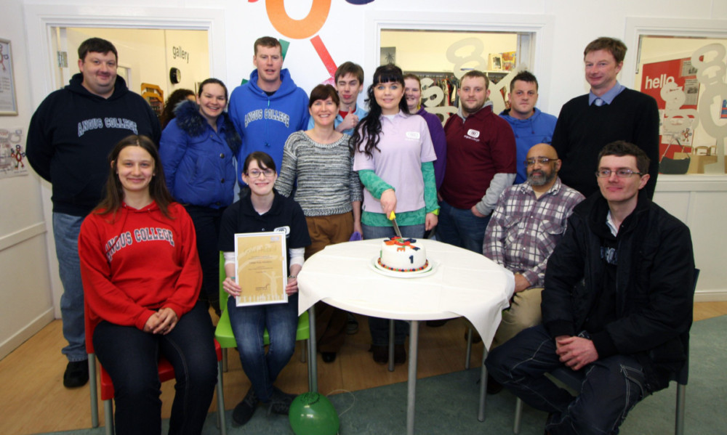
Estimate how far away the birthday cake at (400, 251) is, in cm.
185.9
